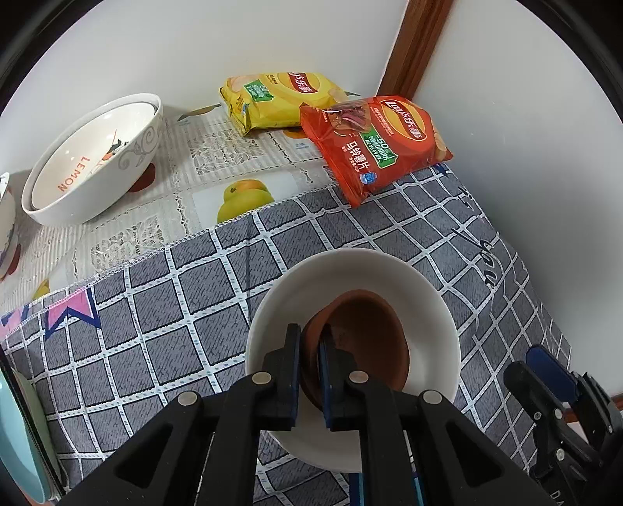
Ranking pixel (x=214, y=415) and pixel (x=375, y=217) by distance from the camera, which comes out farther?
pixel (x=375, y=217)
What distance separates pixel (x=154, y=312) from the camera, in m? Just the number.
0.152
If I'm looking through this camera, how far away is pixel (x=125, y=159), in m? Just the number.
0.141
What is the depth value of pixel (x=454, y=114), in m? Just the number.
0.325
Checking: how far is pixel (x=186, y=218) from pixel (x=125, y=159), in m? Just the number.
0.082
